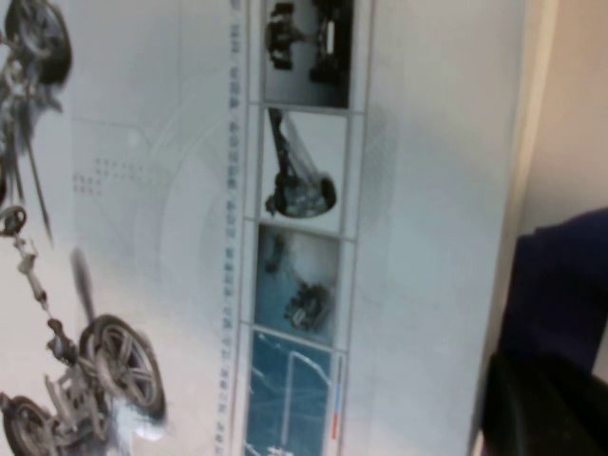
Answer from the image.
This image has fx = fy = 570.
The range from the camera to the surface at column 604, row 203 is 11.4 centimeters.
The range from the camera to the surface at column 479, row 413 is 11.9 centimeters.
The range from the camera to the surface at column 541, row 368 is 10.6 centimeters.
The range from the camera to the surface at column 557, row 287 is 12.0 centimeters.
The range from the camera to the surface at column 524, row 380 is 10.1 centimeters.
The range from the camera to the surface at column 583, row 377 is 10.2 centimeters.
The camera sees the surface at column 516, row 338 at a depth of 12.6 centimeters.
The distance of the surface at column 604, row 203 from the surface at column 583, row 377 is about 3.5 centimeters.
